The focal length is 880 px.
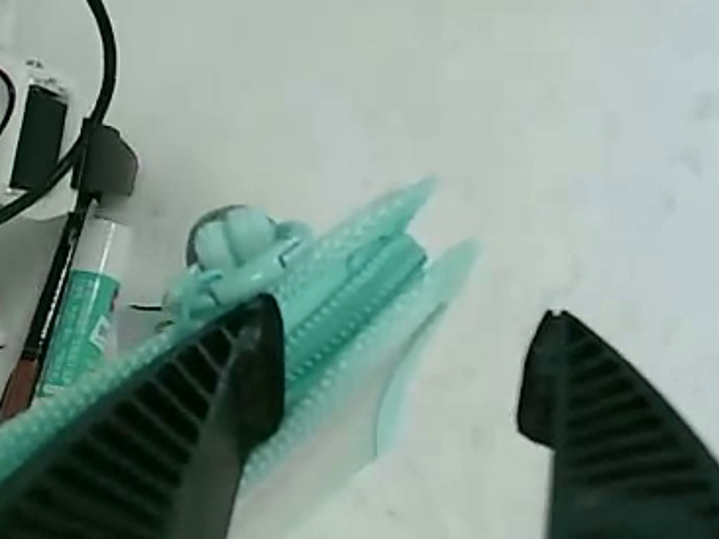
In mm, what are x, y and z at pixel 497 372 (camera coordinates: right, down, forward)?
(45, 33, 290)

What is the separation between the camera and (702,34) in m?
0.31

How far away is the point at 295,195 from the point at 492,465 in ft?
0.36

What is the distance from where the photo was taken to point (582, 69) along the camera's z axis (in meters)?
0.31

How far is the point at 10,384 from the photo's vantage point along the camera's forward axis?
28.6 centimetres

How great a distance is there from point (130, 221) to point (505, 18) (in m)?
0.15

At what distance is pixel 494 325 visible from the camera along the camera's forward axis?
293 millimetres

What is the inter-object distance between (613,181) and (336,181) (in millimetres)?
93

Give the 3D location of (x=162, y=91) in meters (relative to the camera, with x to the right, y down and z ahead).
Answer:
(-0.070, -0.063, 0.310)

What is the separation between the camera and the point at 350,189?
0.989ft

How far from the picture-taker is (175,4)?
31.5 centimetres

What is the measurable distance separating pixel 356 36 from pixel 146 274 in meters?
0.11

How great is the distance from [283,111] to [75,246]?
0.276ft

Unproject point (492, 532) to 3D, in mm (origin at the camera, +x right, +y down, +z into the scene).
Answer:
(41, 81, 283)

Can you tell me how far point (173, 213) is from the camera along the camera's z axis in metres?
0.30

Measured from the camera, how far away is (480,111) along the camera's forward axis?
305 mm

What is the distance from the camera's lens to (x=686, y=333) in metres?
0.29

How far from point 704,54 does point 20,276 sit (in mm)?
247
